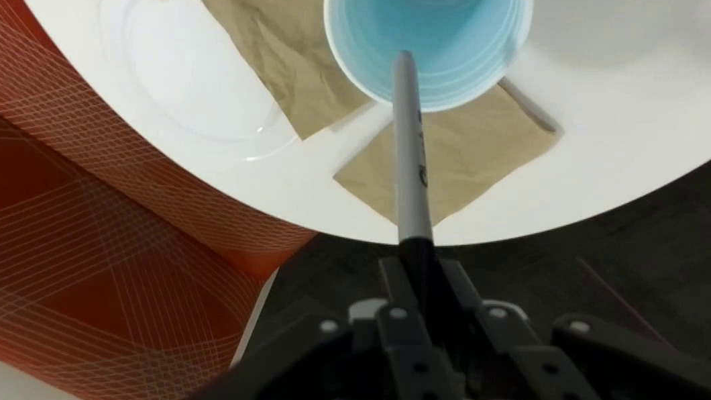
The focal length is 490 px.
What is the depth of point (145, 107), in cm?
44.7
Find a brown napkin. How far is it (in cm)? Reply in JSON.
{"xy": [487, 135], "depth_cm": 38.7}
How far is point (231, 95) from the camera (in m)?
0.417
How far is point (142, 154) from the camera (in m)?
0.876
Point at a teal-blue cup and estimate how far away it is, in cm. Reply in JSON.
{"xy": [460, 31], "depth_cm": 27.9}
